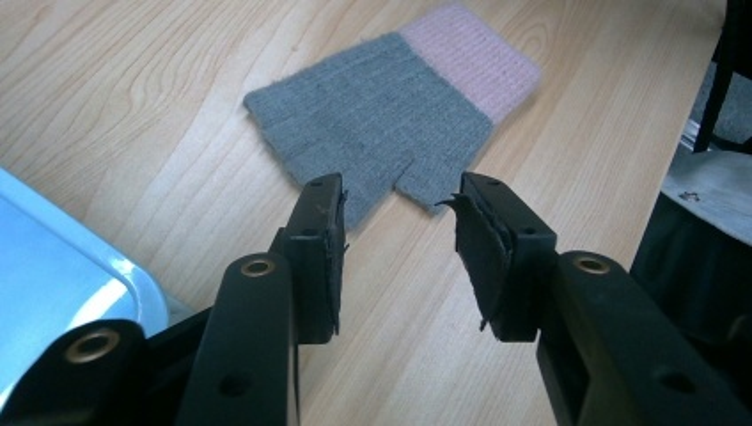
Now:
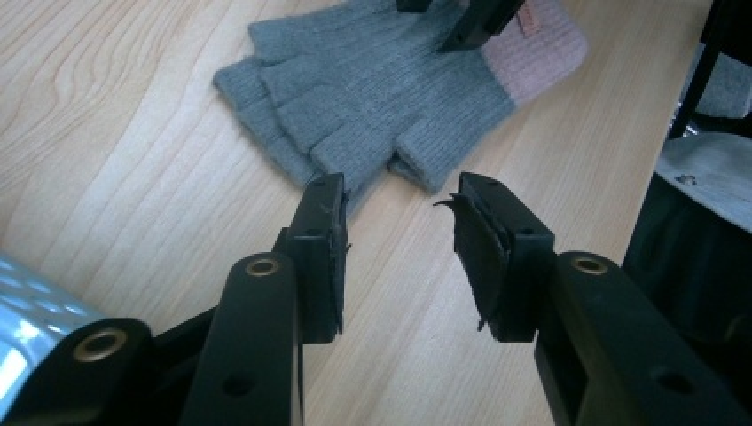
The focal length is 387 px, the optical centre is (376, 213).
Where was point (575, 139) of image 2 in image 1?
[586, 153]
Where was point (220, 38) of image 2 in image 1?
[268, 57]
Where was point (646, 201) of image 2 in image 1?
[654, 212]
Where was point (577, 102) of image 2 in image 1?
[588, 119]
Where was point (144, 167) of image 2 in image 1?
[200, 165]
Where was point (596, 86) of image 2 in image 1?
[607, 105]
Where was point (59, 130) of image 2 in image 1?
[131, 131]
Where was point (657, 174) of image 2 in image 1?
[661, 191]
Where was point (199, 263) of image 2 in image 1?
[243, 249]
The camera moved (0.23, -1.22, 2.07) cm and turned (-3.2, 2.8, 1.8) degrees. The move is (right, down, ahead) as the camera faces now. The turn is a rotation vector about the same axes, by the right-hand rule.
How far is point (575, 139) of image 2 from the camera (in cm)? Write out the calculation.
Match in image 1: (586, 153)
Lens distortion: small
Corrected for the turn = (586, 153) rotated by (3.2, -2.8, -1.8) degrees = (562, 126)
Parallax in x = 562 - 575 = -13 px
Pixels from centre = 562 - 376 = 186 px
Depth = (focal length * move right - pixels from centre * move ahead) / parallax = (387 * 0.23 - 186 * 2.07) / (-13) = (89.01 - 385.02) / (-13) = -296.01 / (-13) = 22.8 cm
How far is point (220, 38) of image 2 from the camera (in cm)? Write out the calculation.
Match in image 1: (268, 57)
Lens distortion: small
Corrected for the turn = (268, 57) rotated by (3.2, -2.8, -1.8) degrees = (239, 33)
Parallax in x = 239 - 220 = 19 px
Pixels from centre = 239 - 376 = -137 px
Depth = (focal length * move right - pixels from centre * move ahead) / parallax = (387 * 0.23 - (-137) * 2.07) / 19 = (89.01 - (-283.59)) / 19 = 372.6 / 19 = 19.6 cm
